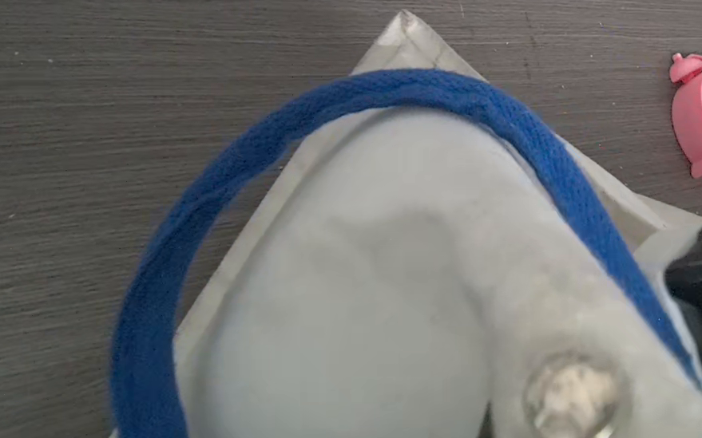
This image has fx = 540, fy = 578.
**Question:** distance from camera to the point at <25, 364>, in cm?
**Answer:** 32.3

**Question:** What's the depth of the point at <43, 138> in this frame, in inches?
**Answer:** 13.7

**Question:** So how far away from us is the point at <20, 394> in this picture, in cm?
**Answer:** 32.0

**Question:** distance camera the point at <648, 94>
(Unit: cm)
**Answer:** 44.8

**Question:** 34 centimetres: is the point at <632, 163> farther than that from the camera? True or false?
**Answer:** True

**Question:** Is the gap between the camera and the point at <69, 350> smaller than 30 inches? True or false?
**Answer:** True

